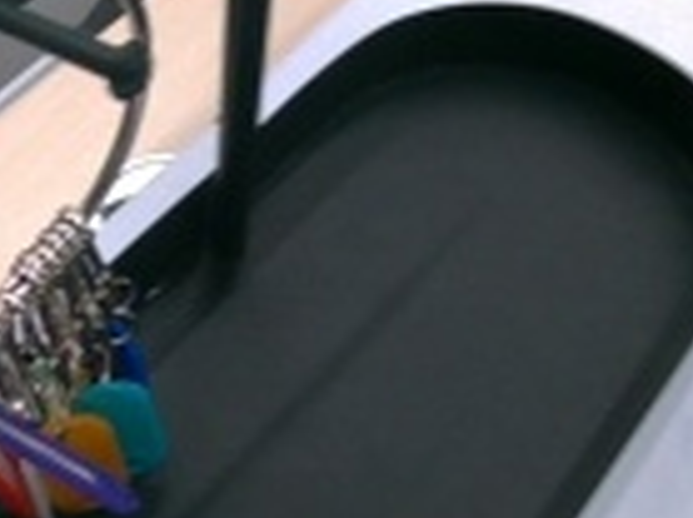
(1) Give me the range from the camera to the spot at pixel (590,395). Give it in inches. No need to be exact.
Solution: Around 14 in.
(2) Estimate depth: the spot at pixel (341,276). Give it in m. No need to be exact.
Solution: It's roughly 0.37 m from the lens.
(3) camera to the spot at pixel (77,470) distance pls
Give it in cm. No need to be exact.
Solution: Looks like 26 cm.
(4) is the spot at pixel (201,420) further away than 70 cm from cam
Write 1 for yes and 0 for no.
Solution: 0
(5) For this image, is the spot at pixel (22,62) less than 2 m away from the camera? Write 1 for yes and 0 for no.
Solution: 1
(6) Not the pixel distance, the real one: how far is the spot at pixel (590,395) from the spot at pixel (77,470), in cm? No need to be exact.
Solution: Estimated: 17 cm.
